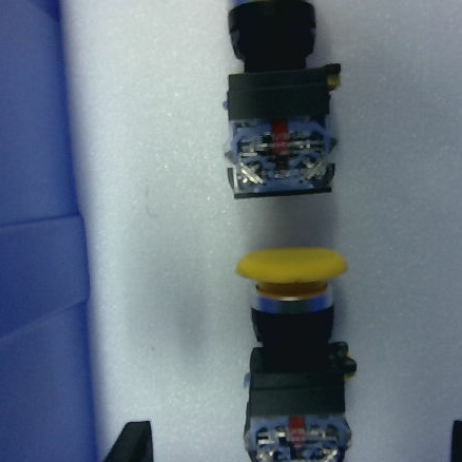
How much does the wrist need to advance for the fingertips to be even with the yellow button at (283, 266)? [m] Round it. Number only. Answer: 0.01
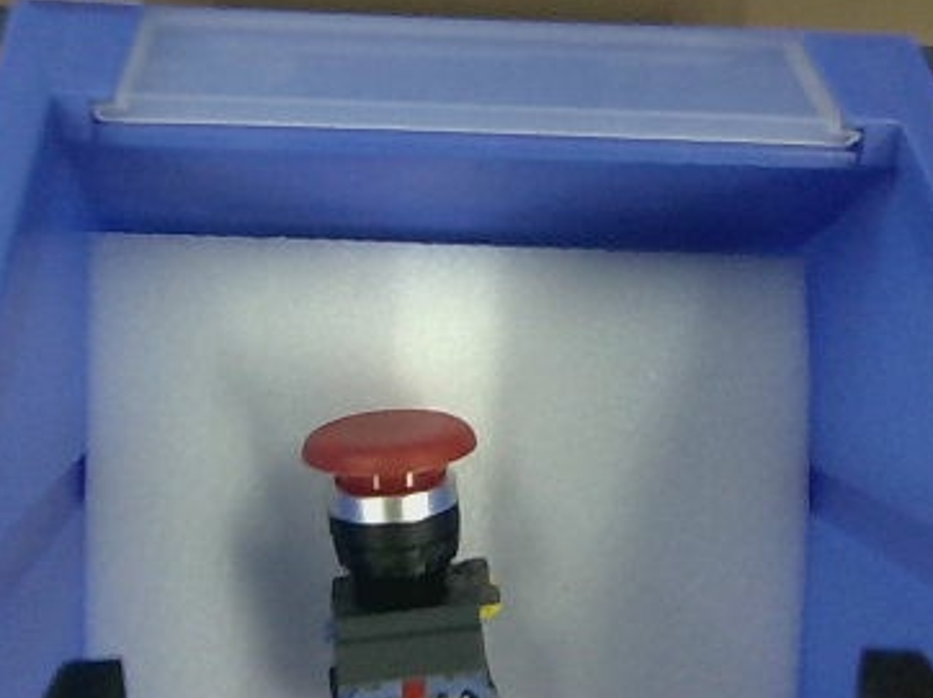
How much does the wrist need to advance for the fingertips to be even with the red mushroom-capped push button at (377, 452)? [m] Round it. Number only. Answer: 0.10
